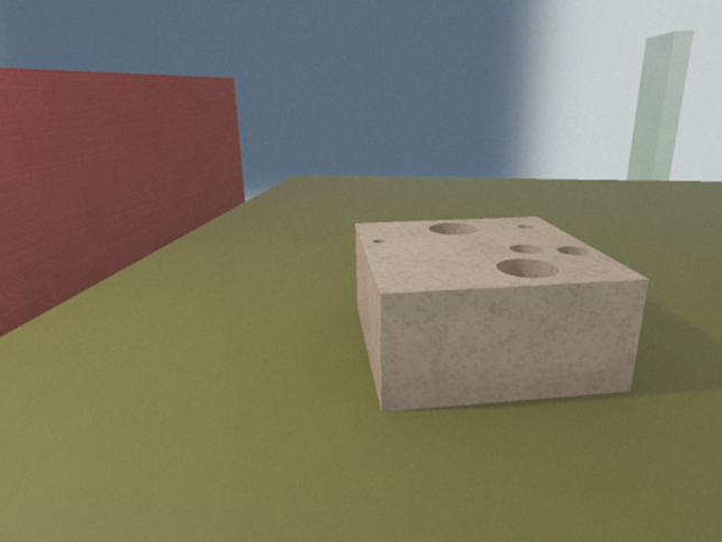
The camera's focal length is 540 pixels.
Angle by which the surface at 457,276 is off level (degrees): 0
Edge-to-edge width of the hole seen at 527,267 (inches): 1.6
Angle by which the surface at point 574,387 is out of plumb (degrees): 0
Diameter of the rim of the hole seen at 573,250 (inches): 0.9
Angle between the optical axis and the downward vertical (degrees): 71
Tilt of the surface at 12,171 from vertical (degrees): 0
